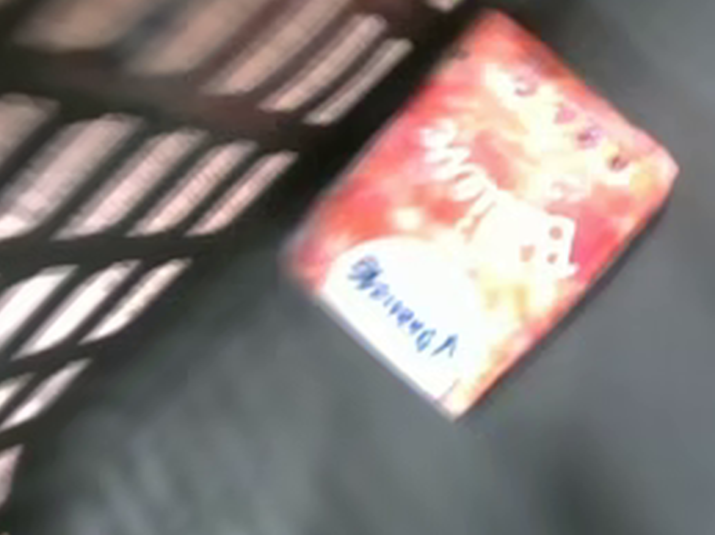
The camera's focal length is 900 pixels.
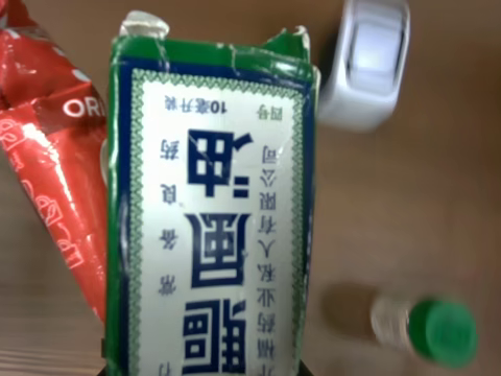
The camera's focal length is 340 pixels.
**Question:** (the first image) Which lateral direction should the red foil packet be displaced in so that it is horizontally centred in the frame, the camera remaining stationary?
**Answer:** Left.

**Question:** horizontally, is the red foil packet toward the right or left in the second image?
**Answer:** Left.

